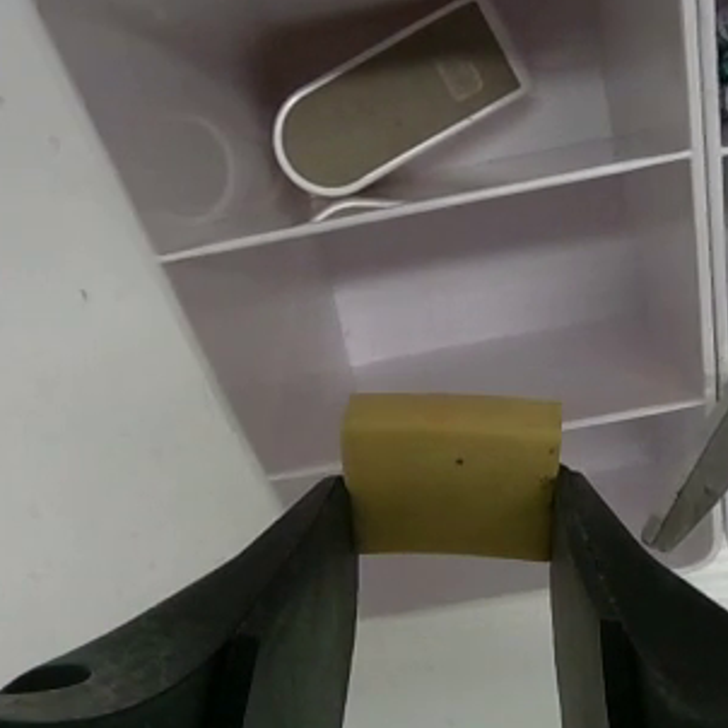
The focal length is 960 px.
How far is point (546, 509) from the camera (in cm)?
15.1
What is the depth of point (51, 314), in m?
0.284
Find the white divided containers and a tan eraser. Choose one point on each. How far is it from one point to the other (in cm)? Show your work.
White divided containers: pixel (690, 150), depth ≈ 15.4 cm
Tan eraser: pixel (451, 471), depth ≈ 14.9 cm
Difference across the image ≈ 6.4 cm
Depth difference = 15.4 - 14.9 = 0.5 cm
Total distance = √(difference across the image² + depth difference²) = √(6.4² + 0.5²) = 6.4 cm
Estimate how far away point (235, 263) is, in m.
0.196
